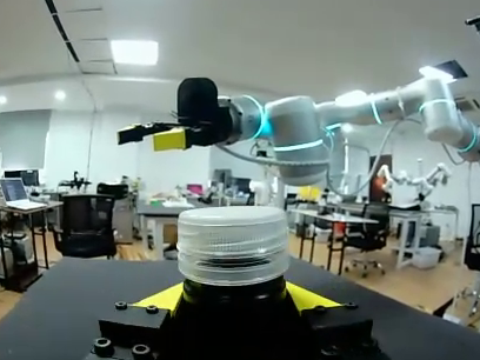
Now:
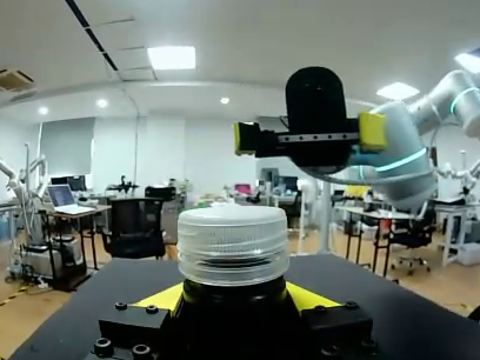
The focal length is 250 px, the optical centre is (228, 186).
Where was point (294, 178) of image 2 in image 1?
[247, 179]
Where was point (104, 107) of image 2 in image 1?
[61, 99]
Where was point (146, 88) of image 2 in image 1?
[105, 82]
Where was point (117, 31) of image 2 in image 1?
[83, 20]
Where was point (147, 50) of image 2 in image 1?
[110, 42]
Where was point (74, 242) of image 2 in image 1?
[26, 240]
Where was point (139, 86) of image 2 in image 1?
[98, 79]
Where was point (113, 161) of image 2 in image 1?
[66, 156]
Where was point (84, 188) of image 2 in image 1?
[36, 183]
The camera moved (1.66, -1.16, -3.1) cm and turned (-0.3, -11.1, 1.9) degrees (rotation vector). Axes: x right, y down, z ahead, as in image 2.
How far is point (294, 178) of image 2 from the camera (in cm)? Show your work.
Match in image 1: (247, 179)
Lens distortion: small
Without the rotation = (247, 179) rotated by (0.3, 11.1, -1.9) degrees = (297, 176)
Parallax in x = 297 - 294 = 3 px, too small to triangulate
Estimated depth ≈ 425.3 cm
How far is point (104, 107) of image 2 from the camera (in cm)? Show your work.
Match in image 1: (61, 99)
Lens distortion: too large to triangulate
Estimated depth ≈ 319.5 cm
